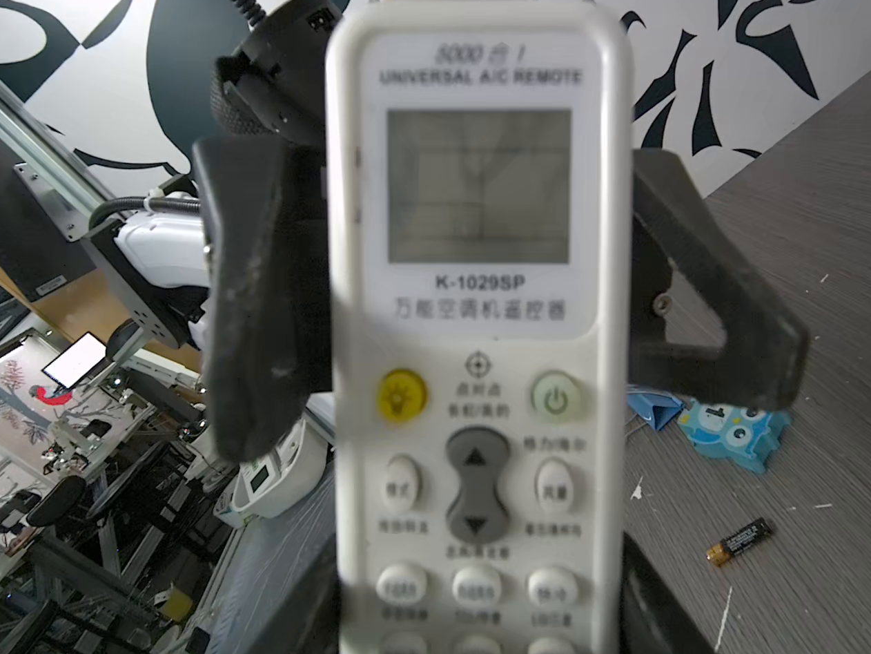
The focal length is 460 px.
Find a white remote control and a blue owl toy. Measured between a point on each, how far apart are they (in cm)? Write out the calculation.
White remote control: at (477, 92), depth ≈ 7.2 cm
Blue owl toy: at (731, 432), depth ≈ 34.9 cm
Gap in the image plane ≈ 23.1 cm
Depth gap = 34.9 - 7.2 = 27.7 cm
Straight-line distance = sqrt(gap in the image plane^2 + depth gap^2) = sqrt(23.1^2 + 27.7^2) = 36.1 cm
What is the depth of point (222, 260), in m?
0.080
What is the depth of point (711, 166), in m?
0.698
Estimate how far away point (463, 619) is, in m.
0.074
